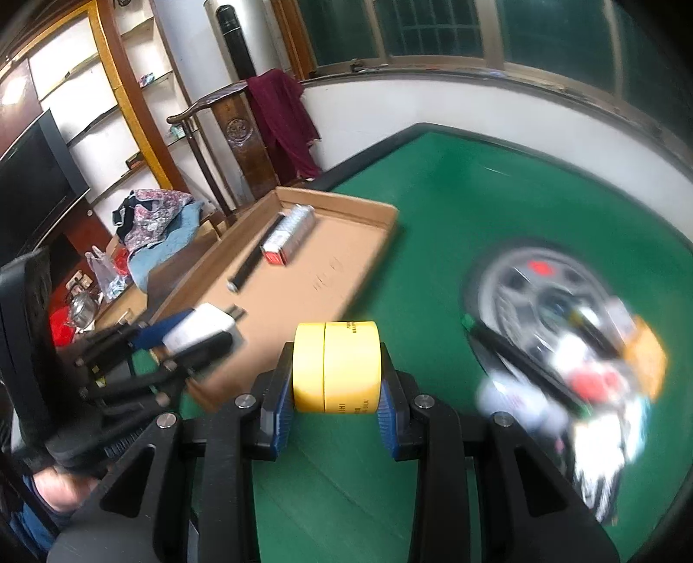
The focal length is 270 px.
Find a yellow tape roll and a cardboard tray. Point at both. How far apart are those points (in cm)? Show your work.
Yellow tape roll: at (309, 341), depth ≈ 10.3 cm
Cardboard tray: at (328, 270), depth ≈ 30.8 cm
Offset across the image ≈ 4.0 cm
Depth offset = 30.8 - 10.3 = 20.5 cm
Distance = √(offset across the image² + depth offset²) = √(4.0² + 20.5²) = 20.9 cm
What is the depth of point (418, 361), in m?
0.222
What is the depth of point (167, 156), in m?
1.339
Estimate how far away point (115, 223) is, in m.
1.157
